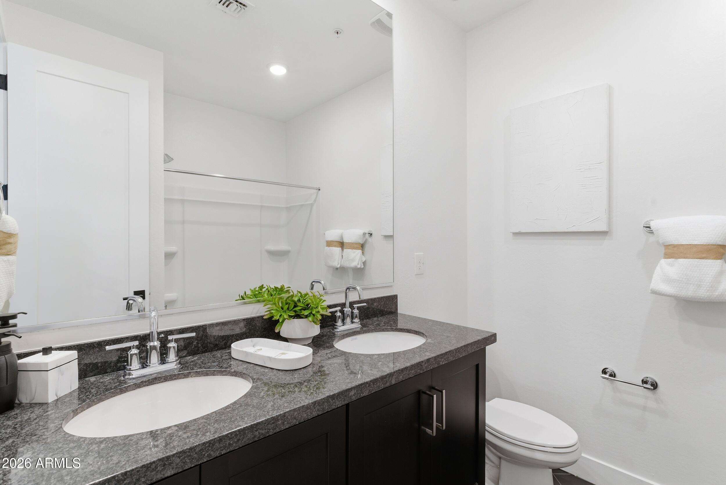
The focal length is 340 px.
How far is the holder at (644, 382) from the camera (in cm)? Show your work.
Endpoints: (601, 371), (658, 385)
True size ≈ 28.6 cm
Size in pixels = √((658 - 601)² + (385 - 371)²) = 59 px
Depth = focal length × true size / size in pixels = 340 × 28.6 / 59 = 164.8 cm
